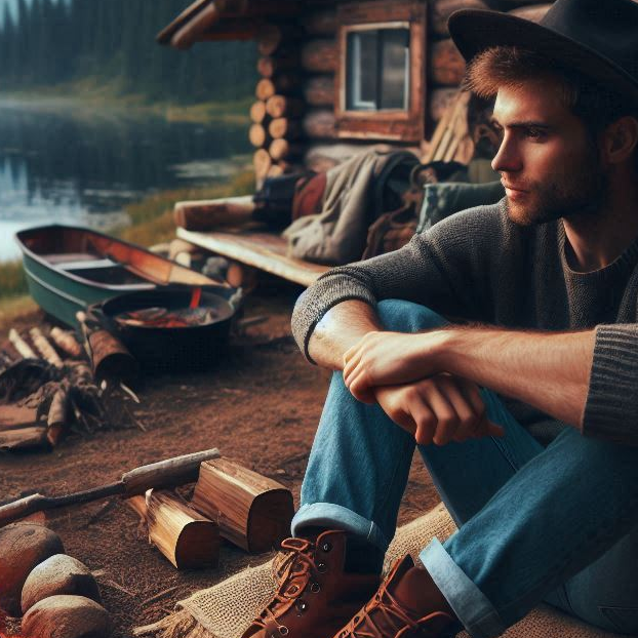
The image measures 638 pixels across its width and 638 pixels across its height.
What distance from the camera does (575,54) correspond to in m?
1.93

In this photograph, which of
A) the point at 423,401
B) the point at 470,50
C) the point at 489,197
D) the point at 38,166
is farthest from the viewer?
the point at 38,166

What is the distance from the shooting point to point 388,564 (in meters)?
2.81

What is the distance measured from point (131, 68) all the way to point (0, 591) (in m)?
63.4

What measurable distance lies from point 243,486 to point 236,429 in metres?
1.63

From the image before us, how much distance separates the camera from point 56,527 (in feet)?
11.2

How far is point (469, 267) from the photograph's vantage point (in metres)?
2.53

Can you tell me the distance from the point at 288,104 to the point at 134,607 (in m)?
6.97

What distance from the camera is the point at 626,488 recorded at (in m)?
1.75

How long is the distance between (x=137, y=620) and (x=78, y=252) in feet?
21.7

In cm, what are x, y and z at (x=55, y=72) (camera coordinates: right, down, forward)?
(-2259, -2116, 7043)

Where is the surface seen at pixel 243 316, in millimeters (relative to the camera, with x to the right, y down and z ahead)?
(-679, -22, 7412)

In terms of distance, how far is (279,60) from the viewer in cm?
888

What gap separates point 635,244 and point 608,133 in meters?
0.29

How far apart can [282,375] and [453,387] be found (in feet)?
13.1

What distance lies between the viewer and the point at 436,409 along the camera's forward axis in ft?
6.17

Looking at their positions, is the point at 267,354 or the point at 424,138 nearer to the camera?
the point at 267,354

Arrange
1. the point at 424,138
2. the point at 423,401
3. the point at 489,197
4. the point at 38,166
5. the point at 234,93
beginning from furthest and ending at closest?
1. the point at 234,93
2. the point at 38,166
3. the point at 424,138
4. the point at 489,197
5. the point at 423,401

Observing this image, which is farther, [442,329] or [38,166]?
[38,166]

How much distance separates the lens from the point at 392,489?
2.17 metres

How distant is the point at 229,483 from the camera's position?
10.6ft

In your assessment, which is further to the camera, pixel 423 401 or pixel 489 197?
pixel 489 197

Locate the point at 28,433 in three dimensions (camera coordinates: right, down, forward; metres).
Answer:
(-1.63, 0.64, 4.54)
